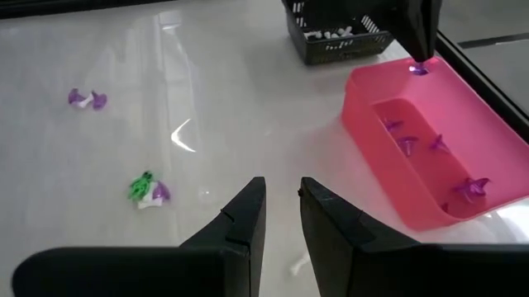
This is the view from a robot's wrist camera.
whats the distance gripper tips -> the black slotted bin at (322, 50)
(Unit: cm)
31.4 cm.
